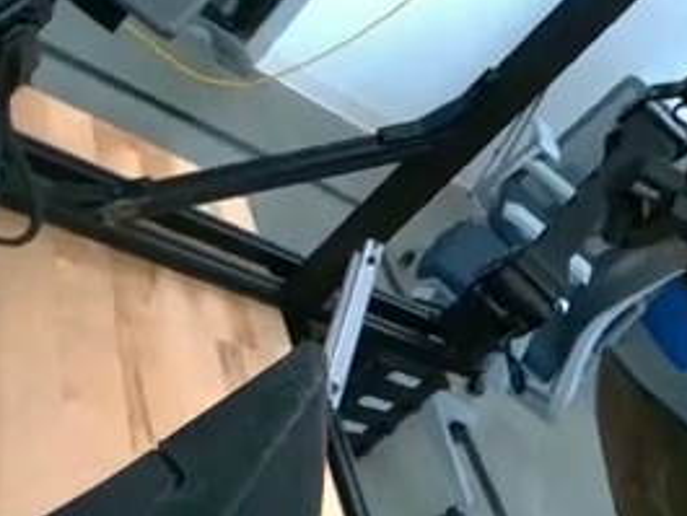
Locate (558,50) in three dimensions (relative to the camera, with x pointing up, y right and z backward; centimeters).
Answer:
(17.0, 17.7, -67.7)

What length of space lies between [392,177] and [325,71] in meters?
2.658

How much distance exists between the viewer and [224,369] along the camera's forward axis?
0.691 m

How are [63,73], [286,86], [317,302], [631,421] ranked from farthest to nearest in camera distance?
[286,86] > [63,73] > [317,302] > [631,421]

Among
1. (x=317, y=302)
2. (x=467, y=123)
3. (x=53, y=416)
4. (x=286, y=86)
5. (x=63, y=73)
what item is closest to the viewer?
(x=53, y=416)

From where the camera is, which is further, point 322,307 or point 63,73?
point 63,73

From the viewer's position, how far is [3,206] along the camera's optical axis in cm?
63.2

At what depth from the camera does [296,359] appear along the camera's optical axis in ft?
0.320

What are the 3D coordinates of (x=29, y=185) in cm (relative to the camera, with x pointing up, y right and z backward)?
(5.5, -23.7, -64.0)

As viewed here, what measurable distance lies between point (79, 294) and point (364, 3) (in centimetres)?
271.0

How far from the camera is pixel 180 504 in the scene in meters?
0.066

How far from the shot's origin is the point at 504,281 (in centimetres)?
94.6

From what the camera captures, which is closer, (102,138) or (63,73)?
(102,138)

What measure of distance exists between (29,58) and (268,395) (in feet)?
1.820

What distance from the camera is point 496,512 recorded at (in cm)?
245.3

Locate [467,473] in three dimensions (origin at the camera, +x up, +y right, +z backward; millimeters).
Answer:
(-636, 370, -2500)

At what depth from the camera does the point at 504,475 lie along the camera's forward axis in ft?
8.672

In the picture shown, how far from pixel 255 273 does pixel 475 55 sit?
267.7 centimetres

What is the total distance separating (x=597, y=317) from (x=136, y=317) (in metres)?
1.563

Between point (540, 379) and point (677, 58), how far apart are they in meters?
1.919

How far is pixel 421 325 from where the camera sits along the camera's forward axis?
37.96 inches

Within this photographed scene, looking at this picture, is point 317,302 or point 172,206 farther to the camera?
point 317,302

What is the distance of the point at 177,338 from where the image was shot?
67.4 cm
